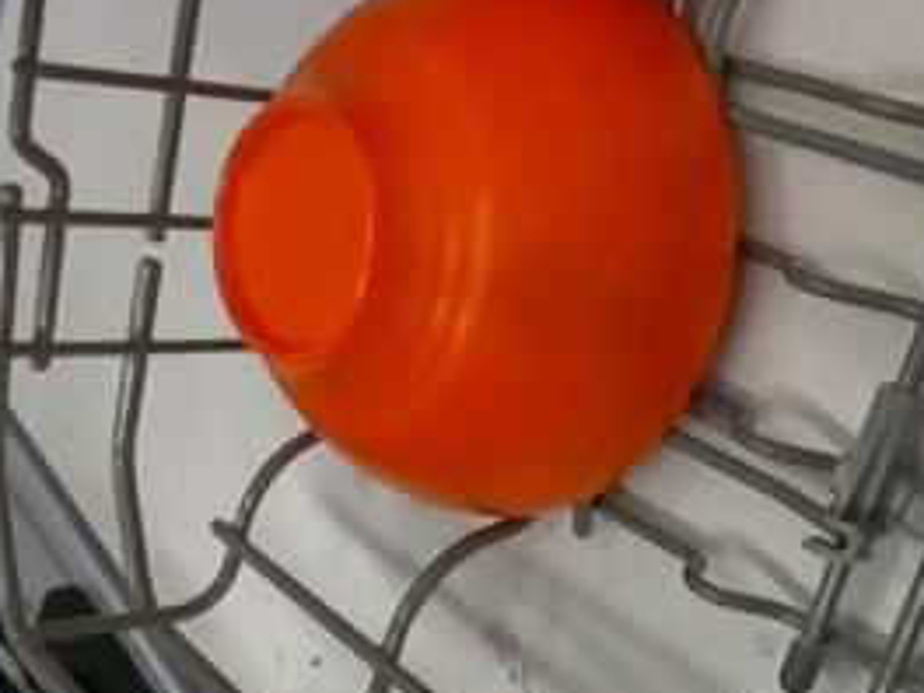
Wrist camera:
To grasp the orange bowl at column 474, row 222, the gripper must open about 9.6 cm.
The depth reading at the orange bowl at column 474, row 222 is 22.6 cm.
